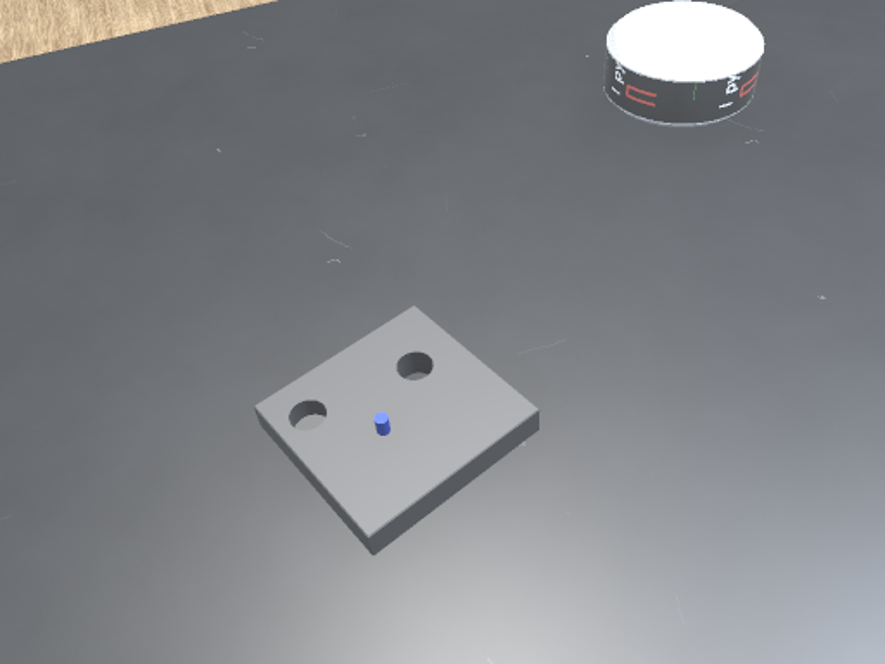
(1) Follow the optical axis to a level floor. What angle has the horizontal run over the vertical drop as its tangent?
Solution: 43°.
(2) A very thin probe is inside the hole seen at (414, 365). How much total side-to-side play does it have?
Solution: 0.015 meters.
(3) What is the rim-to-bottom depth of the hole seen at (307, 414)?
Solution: 0.010 meters.
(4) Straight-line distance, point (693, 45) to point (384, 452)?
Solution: 0.290 meters.
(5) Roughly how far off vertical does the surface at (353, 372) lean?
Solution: 90°.
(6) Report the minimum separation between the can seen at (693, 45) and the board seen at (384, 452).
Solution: 0.189 meters.
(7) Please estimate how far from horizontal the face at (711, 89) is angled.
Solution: 89°.
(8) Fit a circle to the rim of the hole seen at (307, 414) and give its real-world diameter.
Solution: 0.015 meters.
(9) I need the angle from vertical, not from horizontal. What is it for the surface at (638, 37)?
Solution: 90°.
